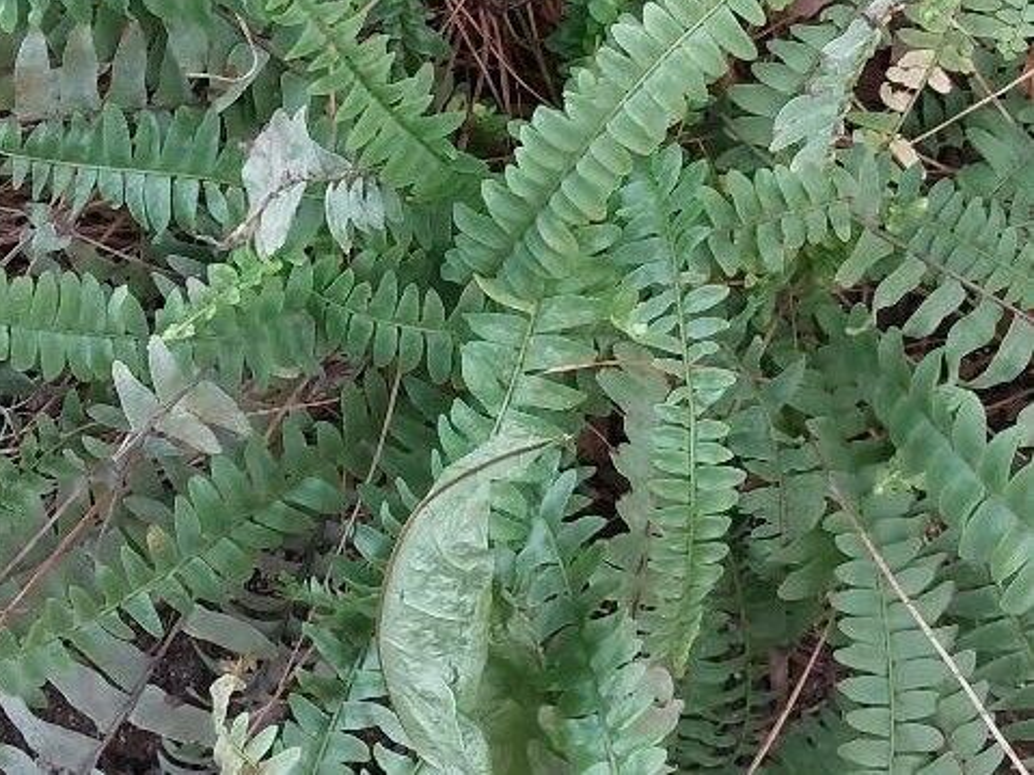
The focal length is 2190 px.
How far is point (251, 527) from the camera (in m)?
1.085
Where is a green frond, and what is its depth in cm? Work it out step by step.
Location: (689, 402)
Endpoints: (668, 147), (685, 665)
Span in the image = √((685 - 668)² + (665 - 147)²) = 518 px
Real span ≈ 23.7 cm
Distance = focal length × real span / span in the image = 2190 × 23.7 / 518 = 100.2 cm
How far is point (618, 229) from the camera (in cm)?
104.3
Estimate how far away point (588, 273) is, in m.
1.041
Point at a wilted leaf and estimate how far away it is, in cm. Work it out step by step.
Location: (283, 178)
Endpoints: (257, 251), (303, 111)
Span in the image = √((303 - 257)² + (251 - 111)²) = 147 px
Real span ≈ 7.0 cm
Distance = focal length × real span / span in the image = 2190 × 7.0 / 147 = 104.3 cm
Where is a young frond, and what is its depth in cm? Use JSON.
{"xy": [646, 93], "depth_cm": 99.0}
